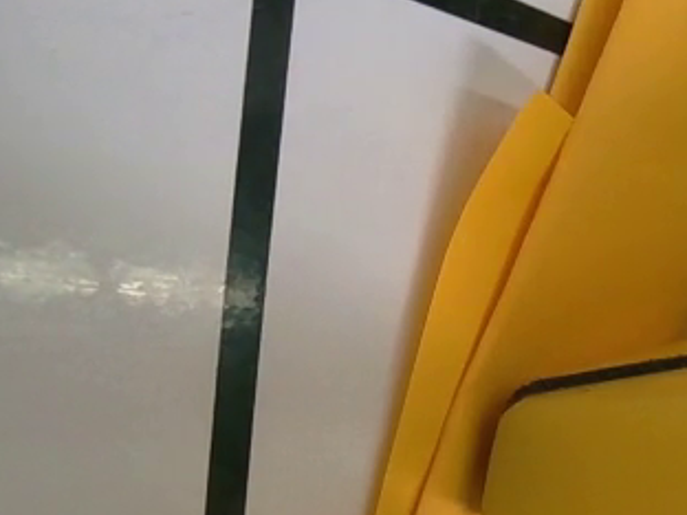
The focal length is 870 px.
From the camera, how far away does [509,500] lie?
0.086 metres

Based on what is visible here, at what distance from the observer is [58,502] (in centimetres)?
7.0

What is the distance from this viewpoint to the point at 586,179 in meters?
0.098

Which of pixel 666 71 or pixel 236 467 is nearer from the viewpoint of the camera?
pixel 236 467

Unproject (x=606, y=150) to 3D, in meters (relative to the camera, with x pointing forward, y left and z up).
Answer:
(0.100, -0.031, 0.012)

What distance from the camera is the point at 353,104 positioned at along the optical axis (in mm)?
83

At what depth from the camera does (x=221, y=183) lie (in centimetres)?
7.6

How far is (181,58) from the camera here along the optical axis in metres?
0.074

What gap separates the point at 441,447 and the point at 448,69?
0.039 m

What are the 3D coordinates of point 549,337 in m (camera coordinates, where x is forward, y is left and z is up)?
(0.097, -0.023, -0.009)

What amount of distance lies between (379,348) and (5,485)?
36 mm

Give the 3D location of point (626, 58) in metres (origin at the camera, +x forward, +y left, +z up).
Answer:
(0.101, -0.033, 0.023)

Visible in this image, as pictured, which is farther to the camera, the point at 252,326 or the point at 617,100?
the point at 617,100

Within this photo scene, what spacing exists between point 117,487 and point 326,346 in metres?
0.023

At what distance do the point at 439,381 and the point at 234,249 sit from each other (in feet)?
0.087

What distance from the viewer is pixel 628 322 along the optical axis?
10.6 centimetres

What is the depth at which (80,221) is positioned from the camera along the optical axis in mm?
70

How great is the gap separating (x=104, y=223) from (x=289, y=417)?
24 mm

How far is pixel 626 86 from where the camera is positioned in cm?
10.2

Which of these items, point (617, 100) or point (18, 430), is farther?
point (617, 100)
